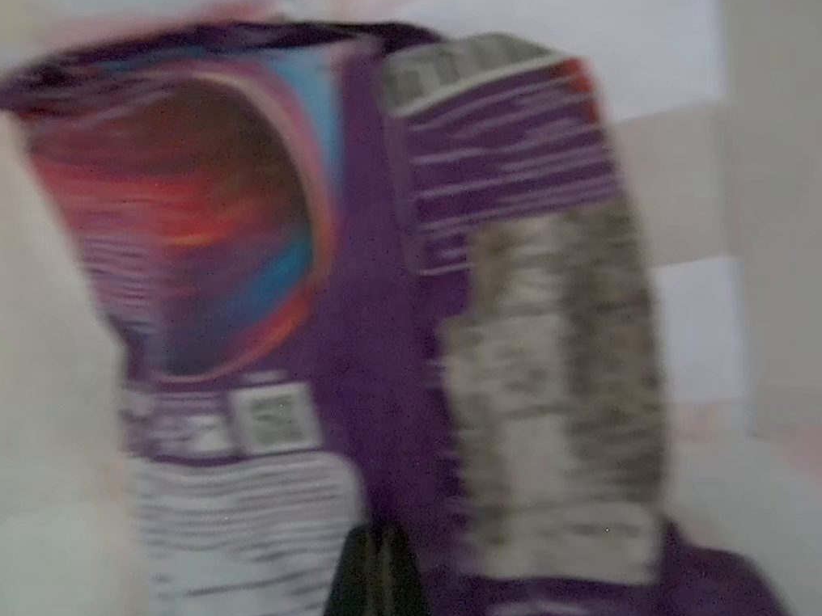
Q: Along the tool's pointing axis, how far past the tip is the purple snack packet at 368,270?
A: approximately 1.9 cm
Q: Determine the lateral and vertical displacement of the end effector required to align it with the purple snack packet at 368,270 in the tool frame.
A: 0.1 cm to the right and 4.1 cm up
